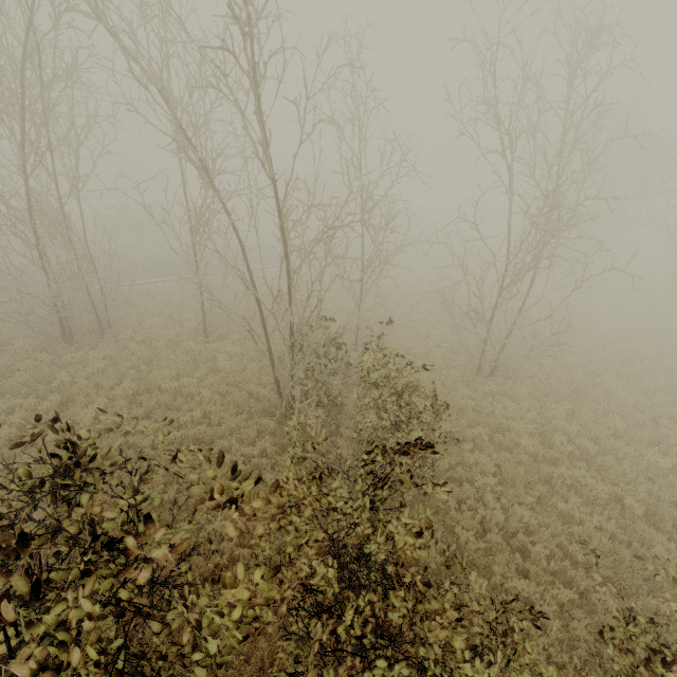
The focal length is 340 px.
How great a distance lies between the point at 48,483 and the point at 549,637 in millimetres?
7817

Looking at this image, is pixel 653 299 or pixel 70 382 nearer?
pixel 70 382

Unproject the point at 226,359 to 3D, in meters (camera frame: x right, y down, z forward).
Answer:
(-4.21, 0.78, 12.77)

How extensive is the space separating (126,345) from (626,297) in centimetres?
2991

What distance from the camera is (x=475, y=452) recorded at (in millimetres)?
9406

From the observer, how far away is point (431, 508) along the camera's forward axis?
8.12 m

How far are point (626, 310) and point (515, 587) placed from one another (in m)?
20.7

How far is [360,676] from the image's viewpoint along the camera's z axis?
116 inches

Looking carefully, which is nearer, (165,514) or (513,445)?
(165,514)

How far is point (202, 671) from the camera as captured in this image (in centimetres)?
227

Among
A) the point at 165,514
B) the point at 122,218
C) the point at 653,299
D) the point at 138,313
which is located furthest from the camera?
the point at 122,218

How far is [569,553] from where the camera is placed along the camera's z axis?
7.16 meters

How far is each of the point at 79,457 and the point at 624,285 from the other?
1307 inches

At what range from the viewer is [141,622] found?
99.0 inches

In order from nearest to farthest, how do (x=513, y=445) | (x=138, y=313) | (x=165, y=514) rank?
(x=165, y=514), (x=513, y=445), (x=138, y=313)

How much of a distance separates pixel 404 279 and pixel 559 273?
484 inches

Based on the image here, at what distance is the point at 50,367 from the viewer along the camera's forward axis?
1170 cm

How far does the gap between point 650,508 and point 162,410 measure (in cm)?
1313

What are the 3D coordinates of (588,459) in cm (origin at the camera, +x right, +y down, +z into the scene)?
(710, 344, 961)

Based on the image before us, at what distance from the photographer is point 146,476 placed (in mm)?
3275

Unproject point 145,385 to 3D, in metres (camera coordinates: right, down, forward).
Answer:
(-6.37, 1.55, 11.17)

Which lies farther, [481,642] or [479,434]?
[479,434]
